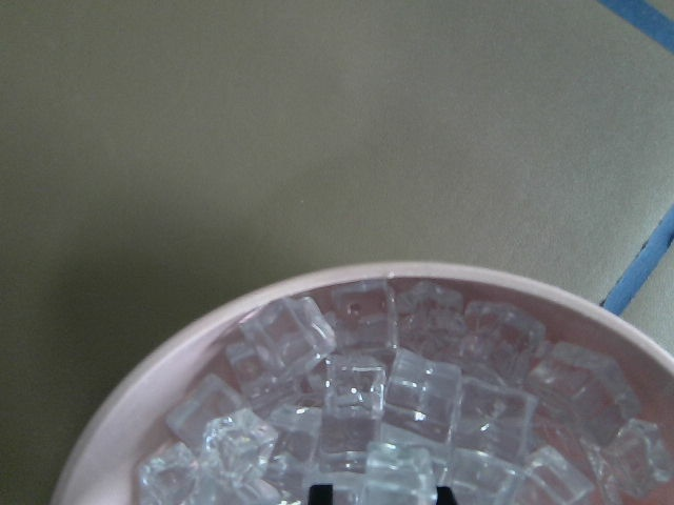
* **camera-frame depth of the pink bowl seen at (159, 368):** 5.0 in
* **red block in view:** false
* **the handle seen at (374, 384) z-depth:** handle not visible
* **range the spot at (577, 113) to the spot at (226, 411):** 7.4 in
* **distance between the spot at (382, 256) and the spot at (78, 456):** 5.5 in
